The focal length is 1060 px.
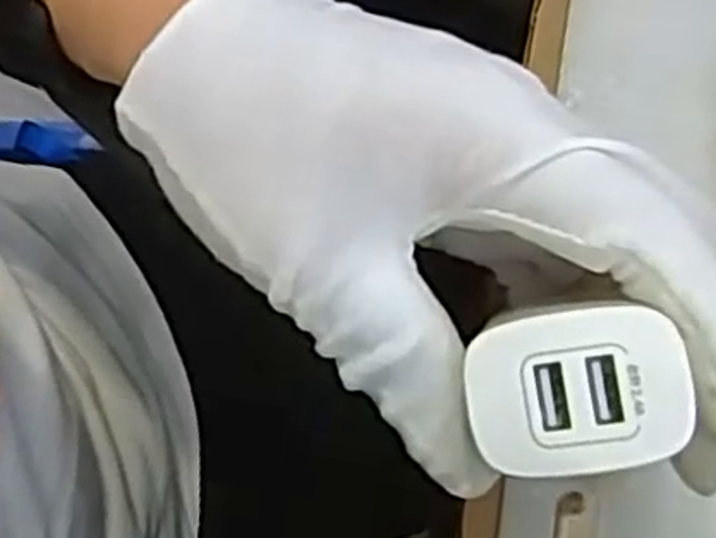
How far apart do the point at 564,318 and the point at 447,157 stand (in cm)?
3.7

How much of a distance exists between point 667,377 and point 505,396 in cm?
2.9

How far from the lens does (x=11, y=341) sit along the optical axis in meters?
0.301

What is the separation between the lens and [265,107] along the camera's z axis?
20.8cm

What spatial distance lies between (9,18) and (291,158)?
0.107m

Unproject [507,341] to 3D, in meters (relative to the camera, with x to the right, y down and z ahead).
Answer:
(0.027, 0.013, 0.194)

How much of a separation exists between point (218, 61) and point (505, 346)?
0.267 feet

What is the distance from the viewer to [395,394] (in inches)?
8.24

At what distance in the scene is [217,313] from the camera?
54.2 centimetres

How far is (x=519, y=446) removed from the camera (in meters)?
0.195

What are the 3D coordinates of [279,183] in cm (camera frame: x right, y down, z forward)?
(-1.5, -1.7, 20.4)

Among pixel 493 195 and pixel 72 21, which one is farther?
pixel 72 21

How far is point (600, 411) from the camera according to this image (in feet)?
0.629

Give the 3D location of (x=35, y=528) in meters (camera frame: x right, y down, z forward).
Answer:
(-0.090, 0.072, 0.299)

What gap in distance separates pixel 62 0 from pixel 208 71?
0.212 ft

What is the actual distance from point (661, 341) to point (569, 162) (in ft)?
0.120

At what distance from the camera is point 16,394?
299 mm

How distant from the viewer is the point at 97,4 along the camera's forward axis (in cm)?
25.7

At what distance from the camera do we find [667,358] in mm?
189
